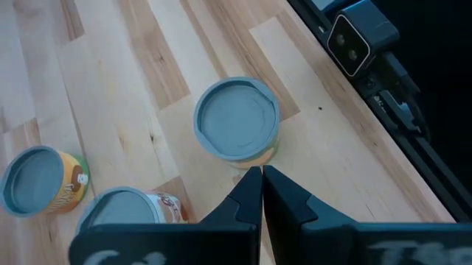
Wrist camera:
vertical error from the gripper's centerline to the grey-lidded can located at (237, 115), wrist view	up 0.7 centimetres
lateral correction for the grey-lidded can located at (237, 115)	left
